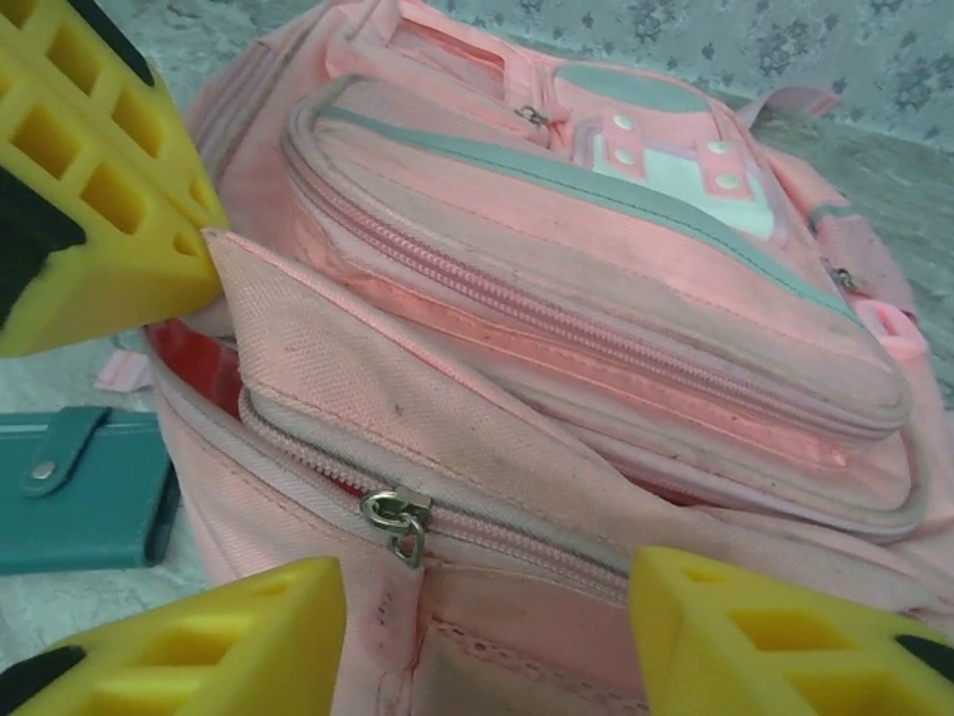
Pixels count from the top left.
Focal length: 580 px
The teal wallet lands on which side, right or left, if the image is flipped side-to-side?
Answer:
right
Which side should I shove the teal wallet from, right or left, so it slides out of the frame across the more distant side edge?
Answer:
left
